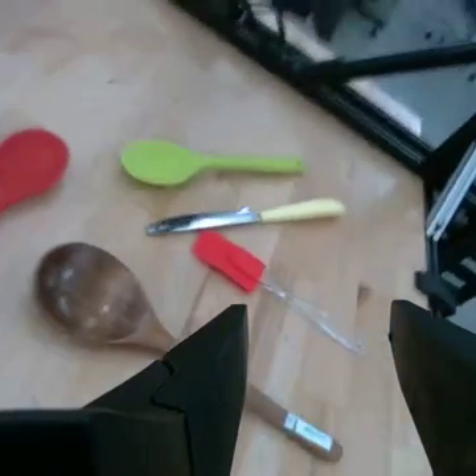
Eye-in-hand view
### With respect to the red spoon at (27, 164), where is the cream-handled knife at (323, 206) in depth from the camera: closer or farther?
Farther.

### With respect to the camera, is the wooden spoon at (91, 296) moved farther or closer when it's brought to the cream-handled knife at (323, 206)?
Farther.

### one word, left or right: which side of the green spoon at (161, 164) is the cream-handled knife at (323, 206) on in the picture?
Right.

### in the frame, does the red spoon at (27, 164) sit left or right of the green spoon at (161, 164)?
Left.

